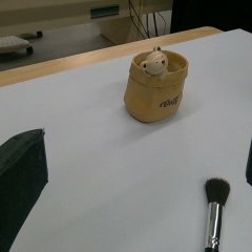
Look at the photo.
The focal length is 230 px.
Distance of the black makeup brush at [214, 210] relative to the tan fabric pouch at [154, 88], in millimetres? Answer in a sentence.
The real-world distance between the tan fabric pouch at [154, 88] and the black makeup brush at [214, 210] is approximately 154 mm.
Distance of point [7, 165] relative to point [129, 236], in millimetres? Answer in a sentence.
The real-world distance between point [129, 236] and point [7, 165] is approximately 171 mm.
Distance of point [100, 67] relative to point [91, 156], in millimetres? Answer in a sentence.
The real-world distance between point [91, 156] and point [100, 67] is approximately 223 mm.
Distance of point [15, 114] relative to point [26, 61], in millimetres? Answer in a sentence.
The real-world distance between point [26, 61] and point [15, 114] is approximately 1600 mm.
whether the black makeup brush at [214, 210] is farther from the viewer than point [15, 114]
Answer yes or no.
no
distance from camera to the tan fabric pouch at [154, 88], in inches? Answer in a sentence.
Along the camera's viewing axis, the tan fabric pouch at [154, 88] is 11.4 in out.
